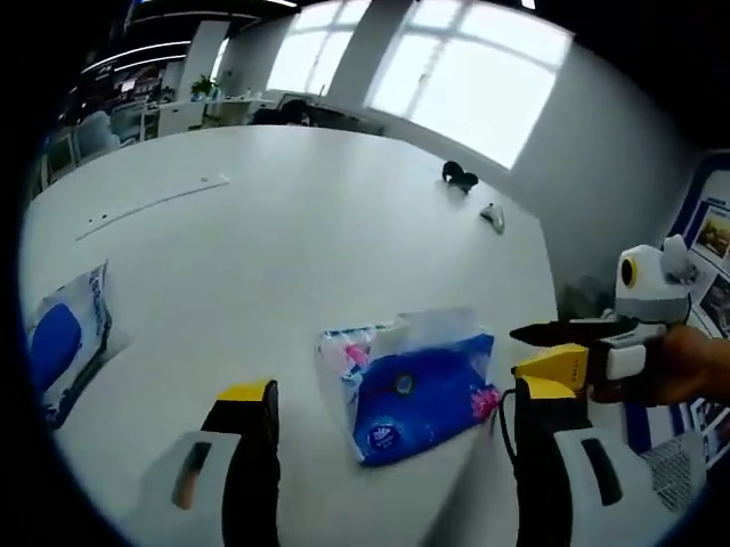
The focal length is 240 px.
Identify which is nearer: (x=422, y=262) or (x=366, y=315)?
(x=366, y=315)

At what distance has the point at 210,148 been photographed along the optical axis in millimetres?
409

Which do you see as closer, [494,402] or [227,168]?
[494,402]

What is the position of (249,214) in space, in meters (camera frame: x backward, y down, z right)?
(-0.269, -0.087, -0.182)

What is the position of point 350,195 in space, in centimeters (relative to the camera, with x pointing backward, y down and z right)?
(-41.9, -15.7, -7.0)

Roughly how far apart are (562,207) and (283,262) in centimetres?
225.2

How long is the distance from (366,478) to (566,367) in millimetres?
145

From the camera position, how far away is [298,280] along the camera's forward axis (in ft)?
0.72

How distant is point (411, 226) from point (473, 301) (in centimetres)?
17.6

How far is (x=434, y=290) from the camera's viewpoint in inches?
11.41

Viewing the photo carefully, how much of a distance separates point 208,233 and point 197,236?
0.046 ft

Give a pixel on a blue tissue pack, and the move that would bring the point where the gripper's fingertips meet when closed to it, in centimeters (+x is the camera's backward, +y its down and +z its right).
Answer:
(416, 382), offset (-3.9, 2.2, 2.3)

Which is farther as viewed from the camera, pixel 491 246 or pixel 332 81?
pixel 332 81

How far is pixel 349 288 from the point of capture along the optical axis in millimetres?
239

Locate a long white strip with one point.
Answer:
(148, 205)

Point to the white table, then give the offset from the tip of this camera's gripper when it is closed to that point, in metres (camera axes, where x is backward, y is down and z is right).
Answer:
(297, 251), offset (-0.127, -0.083, -0.098)

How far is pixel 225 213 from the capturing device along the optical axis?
253 millimetres

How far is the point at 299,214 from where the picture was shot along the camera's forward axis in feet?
1.02

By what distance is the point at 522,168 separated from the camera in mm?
1720

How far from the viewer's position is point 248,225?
0.25m
